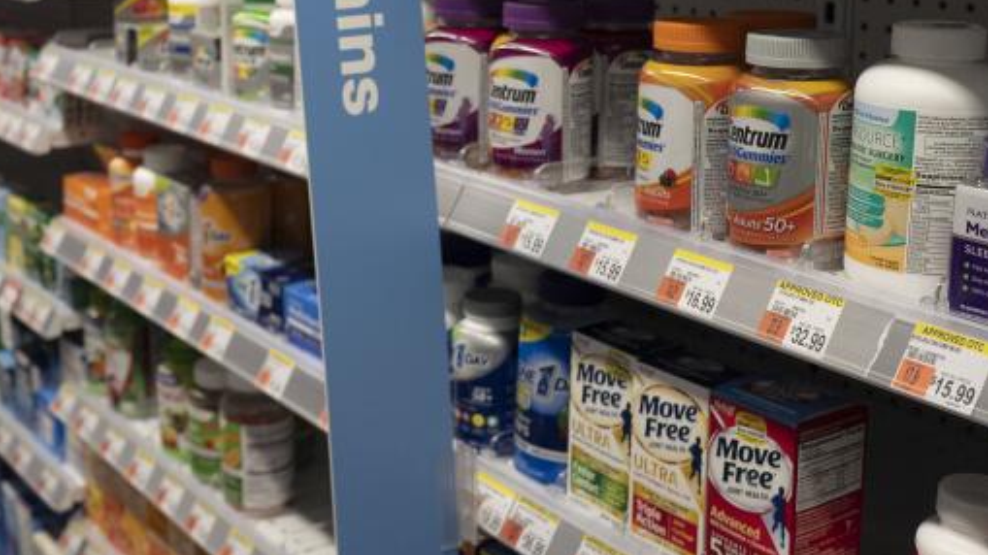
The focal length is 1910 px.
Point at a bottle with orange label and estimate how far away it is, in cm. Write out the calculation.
Location: (790, 146)
Endpoints: (787, 257), (794, 30)
Size in pixels = √((794 − 787)² + (257 − 30)²) = 227 px
True size ≈ 11.8 cm
Distance from the camera = focal length × true size / size in pixels = 1910 × 11.8 / 227 = 99.3 cm
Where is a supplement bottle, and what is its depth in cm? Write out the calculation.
Location: (919, 152)
Endpoints: (882, 288), (954, 22)
Size in pixels = √((954 − 882)² + (288 − 22)²) = 276 px
True size ≈ 13.5 cm
Distance from the camera = focal length × true size / size in pixels = 1910 × 13.5 / 276 = 93.4 cm
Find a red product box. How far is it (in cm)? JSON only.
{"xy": [785, 493], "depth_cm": 102.4}
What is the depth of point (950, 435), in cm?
123.6
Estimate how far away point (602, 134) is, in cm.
118.2
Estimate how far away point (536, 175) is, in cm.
117.1
